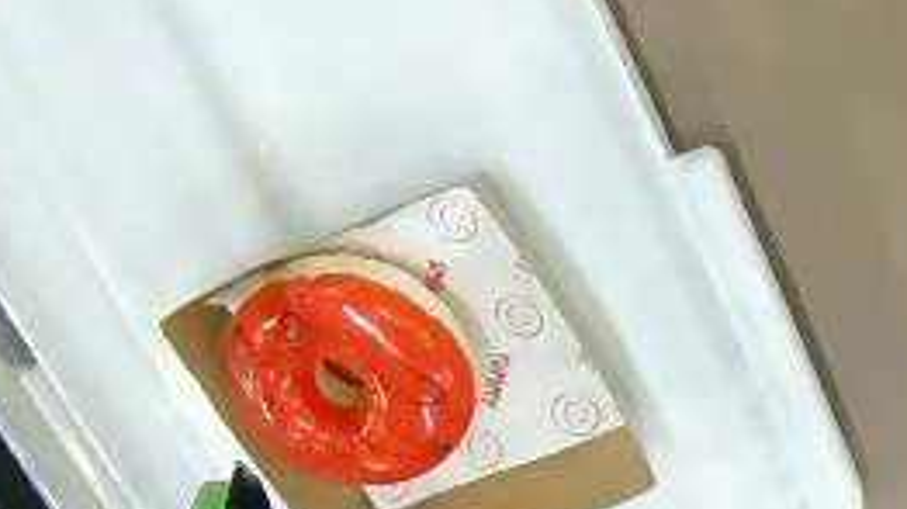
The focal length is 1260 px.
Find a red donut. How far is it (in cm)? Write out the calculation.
Pixel: (351, 368)
Edges: (265, 281), (444, 460)
Size in the image = sqrt((444 - 265)**2 + (460 - 281)**2) = 253 px
Actual size ~ 9.0 cm
Depth = focal length * actual size / size in the image = 1260 * 9.0 / 253 = 44.8 cm
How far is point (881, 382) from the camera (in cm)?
42.0
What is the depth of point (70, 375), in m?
0.497
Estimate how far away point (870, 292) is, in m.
0.408
